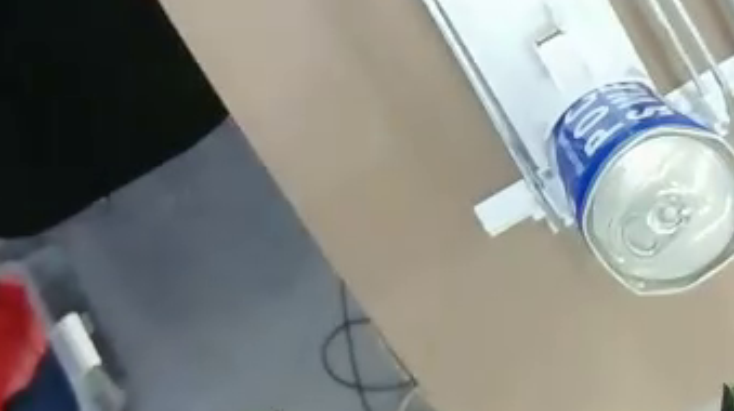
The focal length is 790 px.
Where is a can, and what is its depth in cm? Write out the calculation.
Location: (654, 182)
Endpoints: (584, 232), (715, 133)
Span in pixels = √((715 - 584)² + (232 - 133)²) = 164 px
Real span ≈ 4.7 cm
Distance = focal length · real span / span in pixels = 790 · 4.7 / 164 = 22.6 cm
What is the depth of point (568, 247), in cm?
38.0
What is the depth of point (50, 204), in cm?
86.3
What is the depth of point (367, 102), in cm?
35.2
